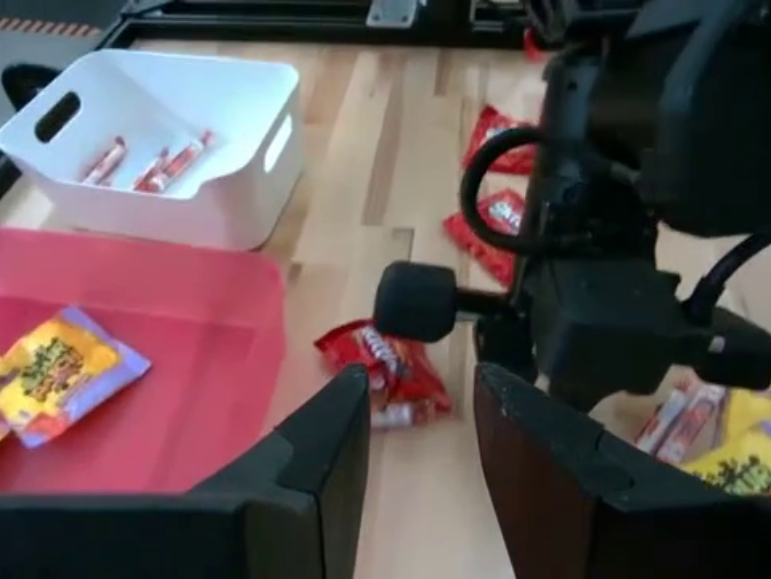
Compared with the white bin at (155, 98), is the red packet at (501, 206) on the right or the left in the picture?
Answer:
Right.
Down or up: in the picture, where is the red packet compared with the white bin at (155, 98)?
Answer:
Down.
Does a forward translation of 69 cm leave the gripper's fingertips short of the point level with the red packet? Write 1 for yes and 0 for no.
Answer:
0
